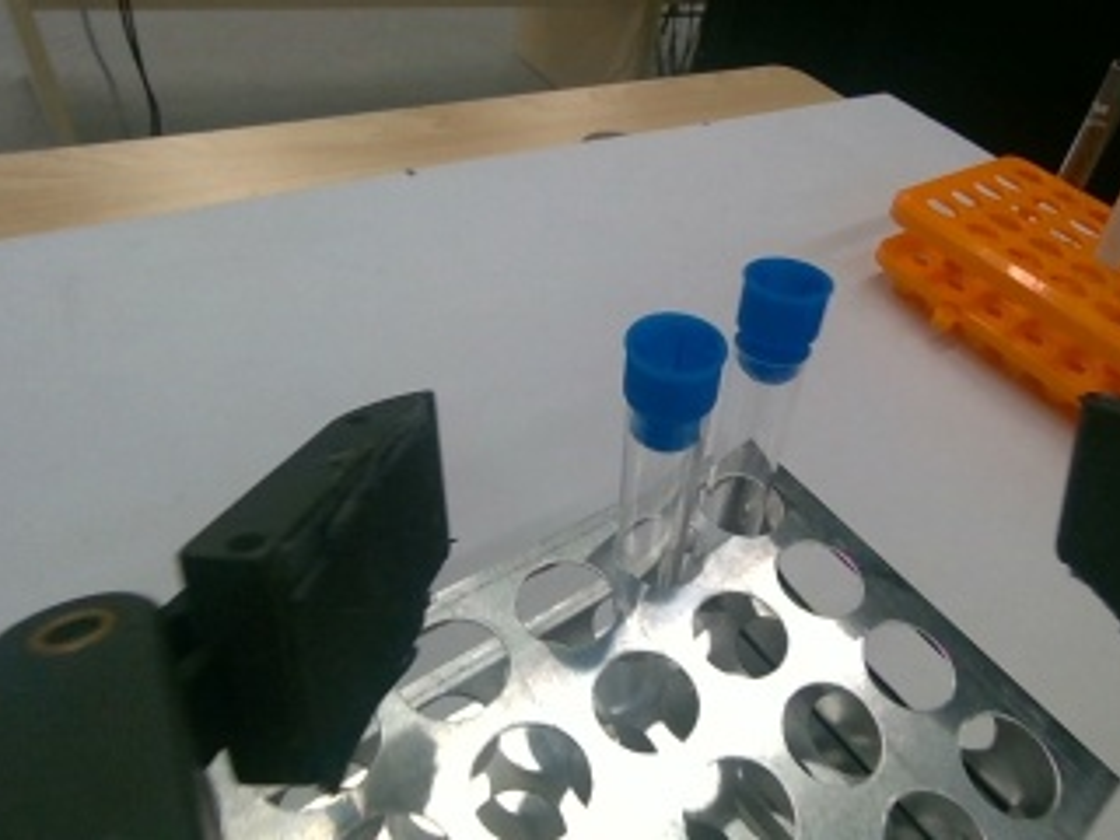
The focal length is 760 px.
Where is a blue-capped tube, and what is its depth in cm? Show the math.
Pixel: (673, 341)
Endpoints: (625, 448), (705, 454)
Span in pixels = √((705 − 625)² + (454 − 448)²) = 80 px
Physical span ≈ 1.4 cm
Distance = focal length × physical span ÷ span in pixels = 760 × 1.4 ÷ 80 = 13.3 cm
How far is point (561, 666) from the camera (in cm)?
13.2
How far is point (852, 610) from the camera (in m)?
0.17
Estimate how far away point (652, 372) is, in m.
0.12
